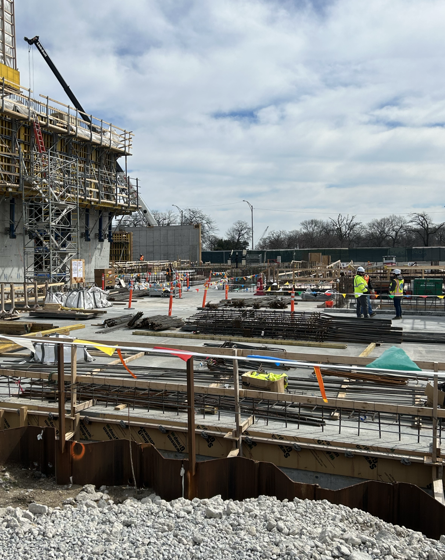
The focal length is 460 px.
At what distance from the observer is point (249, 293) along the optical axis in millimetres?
28516

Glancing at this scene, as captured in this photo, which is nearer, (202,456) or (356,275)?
(202,456)

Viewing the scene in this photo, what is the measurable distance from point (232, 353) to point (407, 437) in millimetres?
3349

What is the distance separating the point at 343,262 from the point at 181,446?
61074mm

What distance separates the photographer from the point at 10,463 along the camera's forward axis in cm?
731

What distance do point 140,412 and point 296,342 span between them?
6.74 metres

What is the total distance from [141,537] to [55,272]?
25382 mm

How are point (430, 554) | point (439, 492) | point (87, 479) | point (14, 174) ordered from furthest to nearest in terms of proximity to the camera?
point (14, 174), point (87, 479), point (439, 492), point (430, 554)

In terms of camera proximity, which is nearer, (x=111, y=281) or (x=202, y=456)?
(x=202, y=456)

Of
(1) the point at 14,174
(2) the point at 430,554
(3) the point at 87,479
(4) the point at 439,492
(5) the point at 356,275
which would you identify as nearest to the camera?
(2) the point at 430,554

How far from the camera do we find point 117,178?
3828cm

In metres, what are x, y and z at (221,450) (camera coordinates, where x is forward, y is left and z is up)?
(6.60, 0.02, -2.42)

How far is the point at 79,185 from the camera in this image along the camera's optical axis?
110ft

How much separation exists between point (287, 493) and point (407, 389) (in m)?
3.50

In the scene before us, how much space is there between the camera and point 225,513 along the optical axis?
522 cm

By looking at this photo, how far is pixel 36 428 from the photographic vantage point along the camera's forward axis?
727 centimetres

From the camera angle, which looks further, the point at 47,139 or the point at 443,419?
the point at 47,139

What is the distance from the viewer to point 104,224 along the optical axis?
38.9 metres

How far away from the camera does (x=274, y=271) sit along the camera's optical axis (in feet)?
102

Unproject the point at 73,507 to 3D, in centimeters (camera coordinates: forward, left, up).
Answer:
(575, 185, -282)

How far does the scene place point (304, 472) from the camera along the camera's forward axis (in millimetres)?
6258

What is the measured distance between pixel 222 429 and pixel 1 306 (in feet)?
54.8

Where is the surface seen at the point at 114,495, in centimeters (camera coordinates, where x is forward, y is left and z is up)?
(645, 150, -300)
